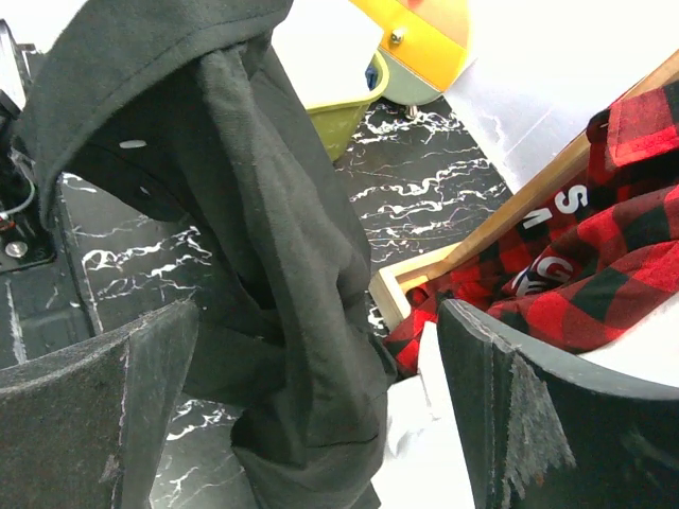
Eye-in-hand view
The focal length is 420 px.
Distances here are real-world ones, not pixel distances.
- Judging from the image, how far is the spot at (529, 425) from the spot at (79, 281)?
- 20.8 in.
- How far is the spot at (79, 281) from me, looking through this camera?
- 19.1 in.
- What depth would a depth sensor at the camera report for the spot at (529, 425)?
- 3.2 in.
- what depth is the spot at (620, 469) at
- 2.4 in.
- How far into the scene is the spot at (561, 18), counting from the camera?
- 25.6 in.
- which is nearer, the spot at (495, 323) or the spot at (611, 259)
- The spot at (495, 323).
- depth from camera for the spot at (615, 336)
- 10.6 in.
- How distant is the spot at (615, 336) from the spot at (495, 323)?
- 8.2 in.
